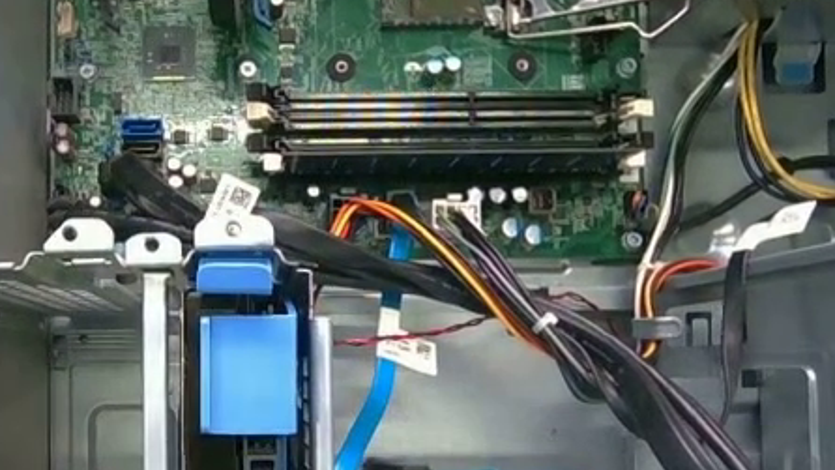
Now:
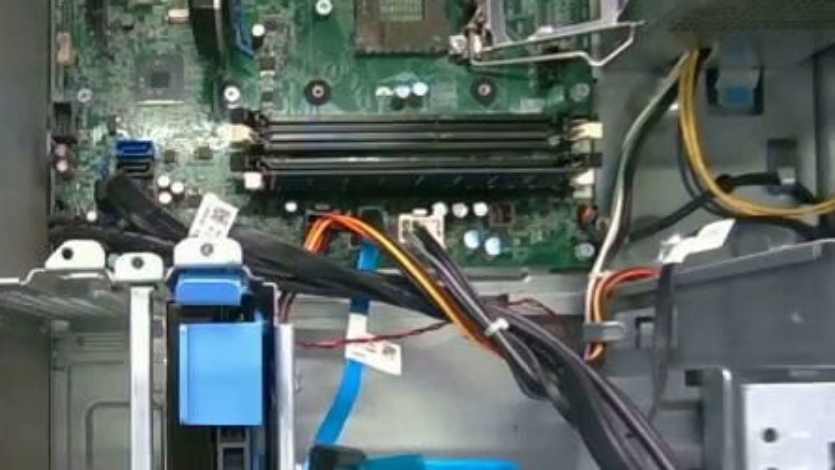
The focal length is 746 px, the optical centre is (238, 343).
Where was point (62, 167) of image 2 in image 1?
[63, 148]
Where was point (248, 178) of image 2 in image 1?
[266, 160]
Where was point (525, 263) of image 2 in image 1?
[565, 254]
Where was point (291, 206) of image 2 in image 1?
[313, 191]
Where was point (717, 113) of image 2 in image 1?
[775, 91]
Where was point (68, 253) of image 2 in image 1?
[71, 233]
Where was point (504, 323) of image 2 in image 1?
[553, 317]
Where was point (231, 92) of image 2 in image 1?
[247, 67]
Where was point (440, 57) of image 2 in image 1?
[475, 29]
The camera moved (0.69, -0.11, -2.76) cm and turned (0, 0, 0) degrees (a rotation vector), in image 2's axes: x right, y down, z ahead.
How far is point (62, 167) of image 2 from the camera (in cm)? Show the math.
Match in image 1: (63, 148)
Lens distortion: small
Without the rotation = (63, 148) rotated by (0, 0, 0) degrees = (63, 148)
Shift in y = 148 - 167 = -19 px
Pixels from centre = 148 - 343 = -195 px
Depth = (focal length · move down - pixels from centre · move ahead) / shift = (746 · (-0.11) - (-195) · (-2.76)) / (-19) = (-82.06 - 538.2) / (-19) = -620.26 / (-19) = 32.6 cm
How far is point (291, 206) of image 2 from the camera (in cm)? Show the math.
Match in image 1: (313, 191)
Lens distortion: small
Without the rotation = (313, 191) rotated by (0, 0, 0) degrees = (313, 191)
Shift in x = 313 - 291 = 22 px
Pixels from centre = 313 - 238 = 75 px
Depth = (focal length · move right - pixels from centre · move ahead) / shift = (746 · 0.69 - 75 · (-2.76)) / 22 = (514.74 - (-207)) / 22 = 721.74 / 22 = 32.8 cm
